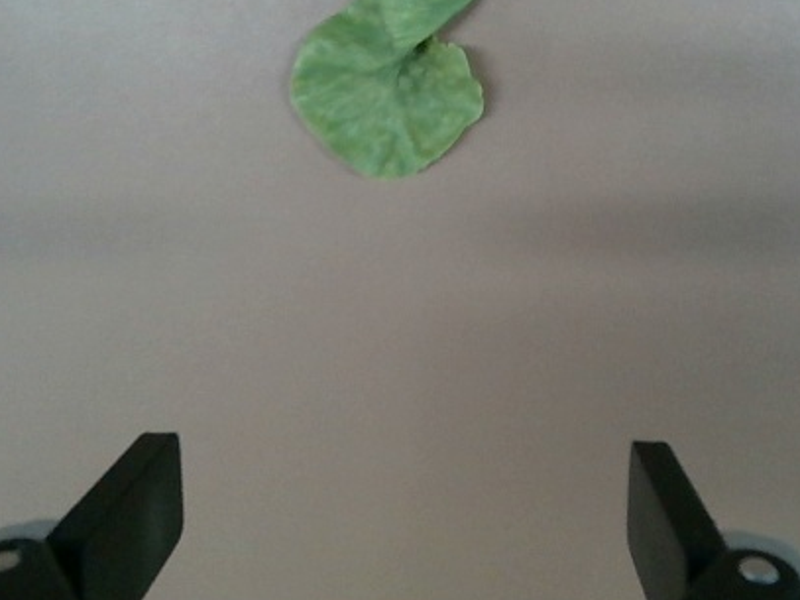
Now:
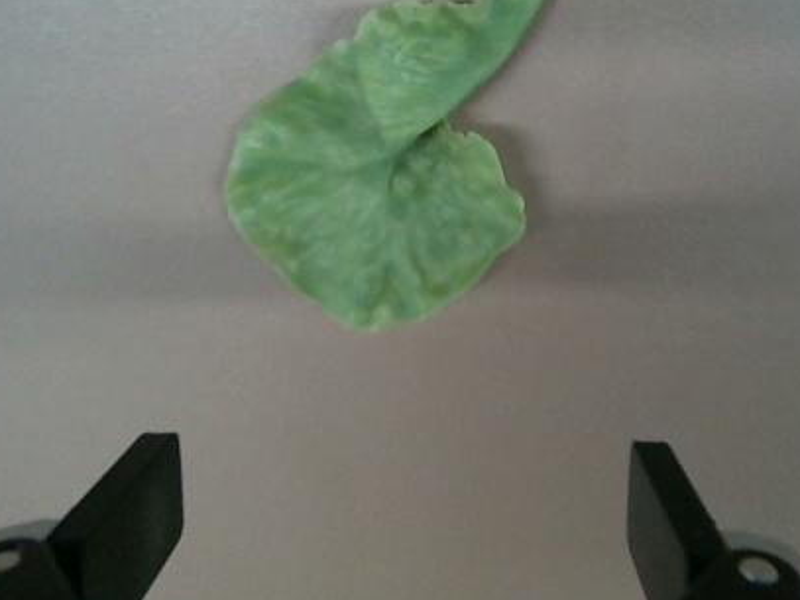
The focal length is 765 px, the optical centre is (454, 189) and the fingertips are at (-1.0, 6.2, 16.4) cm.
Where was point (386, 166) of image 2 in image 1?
[395, 67]
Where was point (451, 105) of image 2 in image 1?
[438, 25]
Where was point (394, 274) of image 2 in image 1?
[397, 142]
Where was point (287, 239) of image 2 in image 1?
[328, 119]
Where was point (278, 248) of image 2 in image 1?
[321, 124]
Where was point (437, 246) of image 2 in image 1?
[426, 124]
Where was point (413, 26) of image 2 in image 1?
out of view
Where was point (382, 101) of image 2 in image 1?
[395, 22]
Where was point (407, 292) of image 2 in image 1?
[406, 153]
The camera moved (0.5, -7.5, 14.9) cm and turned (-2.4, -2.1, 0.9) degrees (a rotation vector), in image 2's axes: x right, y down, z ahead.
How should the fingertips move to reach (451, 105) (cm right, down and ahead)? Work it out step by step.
In image 1: (438, 25)
Lens distortion: small
With the camera's turn undone = (438, 25) rotated by (2.4, 2.1, -0.9) degrees = (463, -9)
Disparity in y = -9 - 105 = -114 px
Pixels from centre = -9 - 189 = -198 px
Depth = (focal length · move down - pixels from centre · move ahead) / disparity = (765 · (-7.5) - (-198) · 14.9) / (-114) = (-5737.5 - (-2950.2)) / (-114) = -2787.3 / (-114) = 24.5 cm
Right of the camera = (x - centre x) · depth / focal length = (451 - 454) · 24.5 / 765 = -0.1 cm
Down from the camera = (y - centre y) · depth / focal length = (105 - 189) · 24.5 / 765 = -2.7 cm
Offset = (right, down, depth) - fingertips = (-0.1, -2.7, 24.5) - (-1.0, 6.2, 16.4) = (0.9, -8.9, 8.1) cm
Between the fingers? no
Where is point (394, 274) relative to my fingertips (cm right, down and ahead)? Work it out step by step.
In image 1: (397, 142)
Lens distortion: small
With the camera's turn undone = (397, 142) rotated by (2.4, 2.1, -0.9) degrees = (424, 111)
Disparity in y = 111 - 274 = -163 px
Pixels from centre = 111 - 189 = -78 px
Depth = (focal length · move down - pixels from centre · move ahead) / disparity = (765 · (-7.5) - (-78) · 14.9) / (-163) = (-5737.5 - (-1162.2)) / (-163) = -4575.3 / (-163) = 28.1 cm
Right of the camera = (x - centre x) · depth / focal length = (394 - 454) · 28.1 / 765 = -2.2 cm
Down from the camera = (y - centre y) · depth / focal length = (274 - 189) · 28.1 / 765 = 3.1 cm
Offset = (right, down, depth) - fingertips = (-2.2, 3.1, 28.1) - (-1.0, 6.2, 16.4) = (-1.2, -3.1, 11.7) cm
Between the fingers? no
